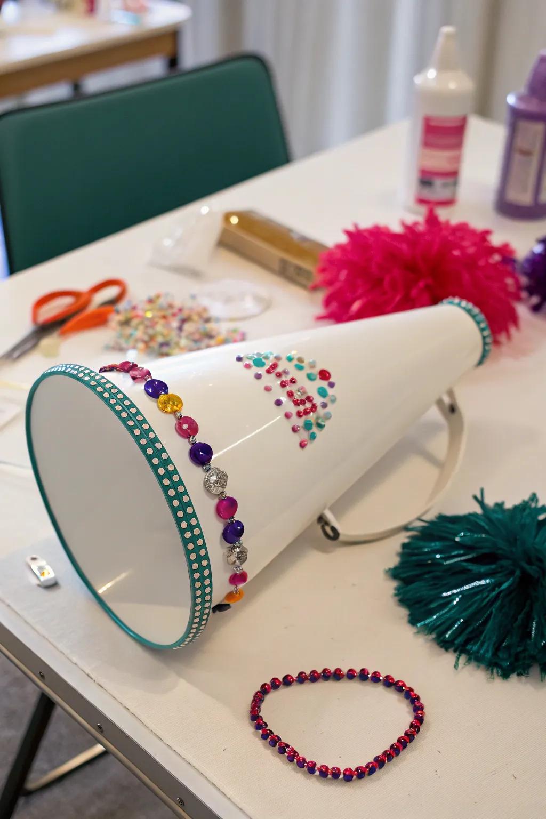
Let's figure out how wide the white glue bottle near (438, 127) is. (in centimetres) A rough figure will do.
I'd put it at 5 centimetres.
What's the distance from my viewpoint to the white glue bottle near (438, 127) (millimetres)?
It's roughly 1103 millimetres from the lens.
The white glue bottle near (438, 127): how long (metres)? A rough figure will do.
Estimated 0.16 metres.
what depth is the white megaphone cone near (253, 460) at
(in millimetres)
719 millimetres.
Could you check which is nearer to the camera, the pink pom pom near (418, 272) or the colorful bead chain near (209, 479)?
The colorful bead chain is the nearer one.
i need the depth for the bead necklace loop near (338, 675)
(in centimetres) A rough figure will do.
I'd estimate 73 centimetres.
